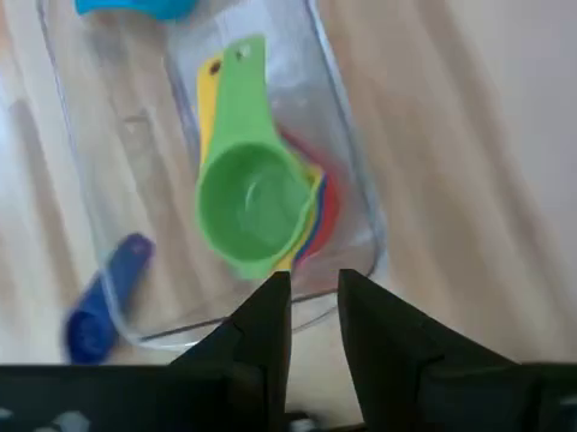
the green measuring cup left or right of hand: left
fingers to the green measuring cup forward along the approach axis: 169 mm
